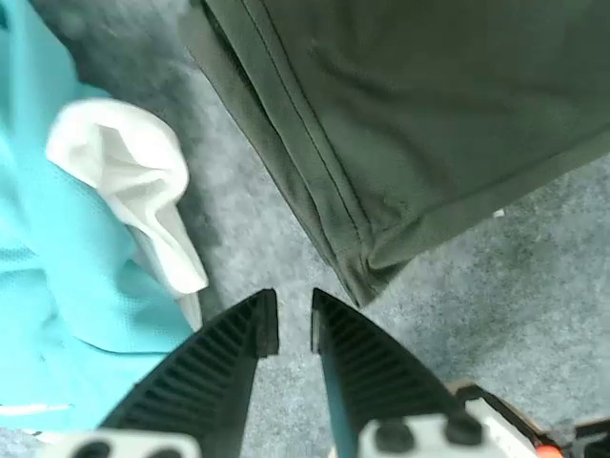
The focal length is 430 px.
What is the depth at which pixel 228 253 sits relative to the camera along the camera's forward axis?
8.43 inches

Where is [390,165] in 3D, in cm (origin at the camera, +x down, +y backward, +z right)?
(-3.0, -19.9, 4.0)

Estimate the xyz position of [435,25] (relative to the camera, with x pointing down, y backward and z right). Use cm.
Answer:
(-8.4, -17.8, 5.4)

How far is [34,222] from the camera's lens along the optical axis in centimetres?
13.6

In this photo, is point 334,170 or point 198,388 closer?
point 198,388

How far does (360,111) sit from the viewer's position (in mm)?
190

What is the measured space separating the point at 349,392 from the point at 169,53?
15.6cm

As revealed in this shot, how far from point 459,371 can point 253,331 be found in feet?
0.567

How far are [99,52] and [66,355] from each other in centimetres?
12.4

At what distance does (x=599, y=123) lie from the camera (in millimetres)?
193

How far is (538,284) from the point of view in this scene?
22.2 centimetres

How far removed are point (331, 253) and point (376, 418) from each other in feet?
0.433

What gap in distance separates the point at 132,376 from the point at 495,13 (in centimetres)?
20.8

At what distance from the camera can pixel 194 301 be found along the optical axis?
0.677ft

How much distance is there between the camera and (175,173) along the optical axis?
173mm

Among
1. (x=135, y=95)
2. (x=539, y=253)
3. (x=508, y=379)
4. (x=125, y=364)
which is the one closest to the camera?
(x=125, y=364)

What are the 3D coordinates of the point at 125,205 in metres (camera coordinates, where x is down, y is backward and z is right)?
(-0.009, -0.162, -0.067)

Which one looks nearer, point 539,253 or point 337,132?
point 337,132

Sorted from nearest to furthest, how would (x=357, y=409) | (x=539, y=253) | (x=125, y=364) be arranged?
(x=357, y=409)
(x=125, y=364)
(x=539, y=253)

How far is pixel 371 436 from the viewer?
2.95 inches

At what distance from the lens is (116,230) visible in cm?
14.8

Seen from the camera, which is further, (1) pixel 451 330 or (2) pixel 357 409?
(1) pixel 451 330

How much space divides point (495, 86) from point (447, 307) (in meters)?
0.111
